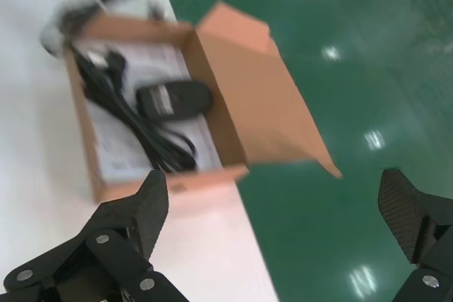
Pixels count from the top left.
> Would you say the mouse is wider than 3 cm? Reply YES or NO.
YES
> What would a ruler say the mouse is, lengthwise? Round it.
Somewhere around 10 cm.
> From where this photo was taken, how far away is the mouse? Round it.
It's roughly 42 cm from the lens.
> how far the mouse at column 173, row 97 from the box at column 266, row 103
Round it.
Just about 14 cm.
